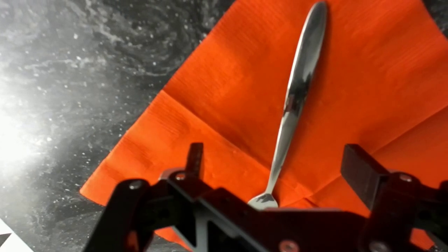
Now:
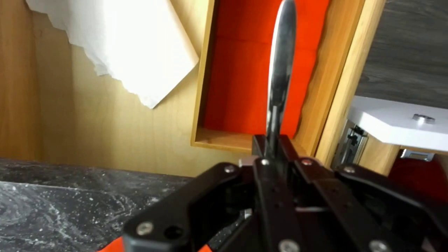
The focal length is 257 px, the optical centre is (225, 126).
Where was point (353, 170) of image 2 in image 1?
on the gripper
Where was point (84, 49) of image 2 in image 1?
out of view
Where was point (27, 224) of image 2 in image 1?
[53, 31]
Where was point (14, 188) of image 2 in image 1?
out of view
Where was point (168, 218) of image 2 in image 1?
on the gripper
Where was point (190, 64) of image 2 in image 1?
out of view
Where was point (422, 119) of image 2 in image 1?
out of view
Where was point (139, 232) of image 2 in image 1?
on the gripper
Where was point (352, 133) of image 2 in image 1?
out of view
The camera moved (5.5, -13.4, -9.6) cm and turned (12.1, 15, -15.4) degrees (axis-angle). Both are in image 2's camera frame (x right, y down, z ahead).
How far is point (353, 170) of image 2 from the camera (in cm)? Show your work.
Match in image 1: it moves with the camera, so can't triangulate
Depth ≈ 11.9 cm
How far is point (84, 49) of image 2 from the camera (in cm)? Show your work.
Match in image 1: out of view, so can't triangulate
Depth ≈ 31.5 cm
